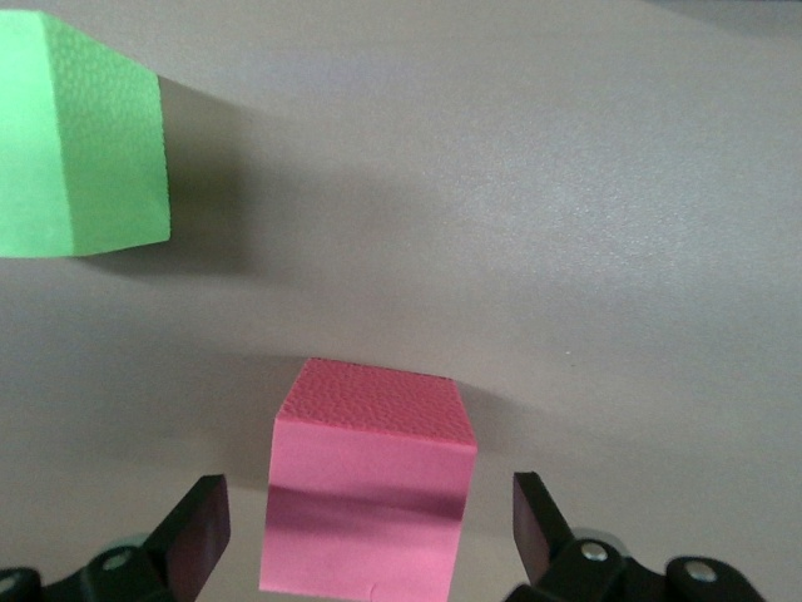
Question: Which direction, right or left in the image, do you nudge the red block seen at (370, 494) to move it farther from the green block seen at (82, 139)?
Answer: Right

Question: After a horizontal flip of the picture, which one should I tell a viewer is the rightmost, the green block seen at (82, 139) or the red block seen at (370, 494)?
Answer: The green block

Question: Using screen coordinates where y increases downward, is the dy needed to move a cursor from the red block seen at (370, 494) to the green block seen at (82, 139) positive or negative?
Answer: Negative

